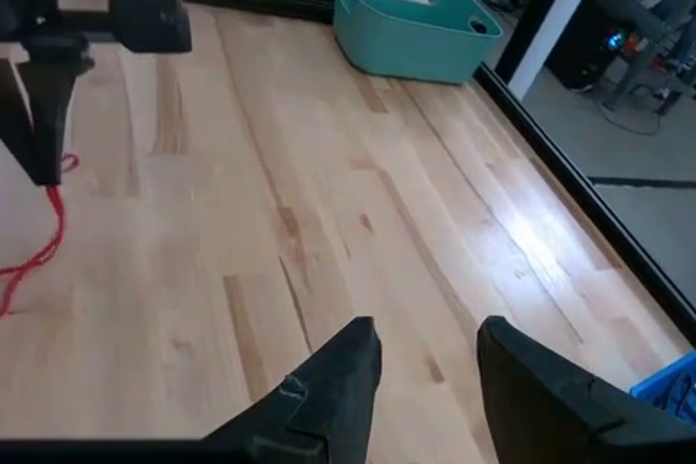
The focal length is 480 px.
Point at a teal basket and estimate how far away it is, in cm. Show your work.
Location: (408, 38)
Opposite edges: (339, 41), (495, 41)
Size in the image = 495 - 339 = 156 px
Actual size ≈ 19.5 cm
Depth = focal length · actual size / size in the image = 480 · 19.5 / 156 = 60.0 cm
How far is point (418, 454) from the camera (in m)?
0.291
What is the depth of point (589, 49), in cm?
302.9
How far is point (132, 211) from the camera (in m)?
0.339
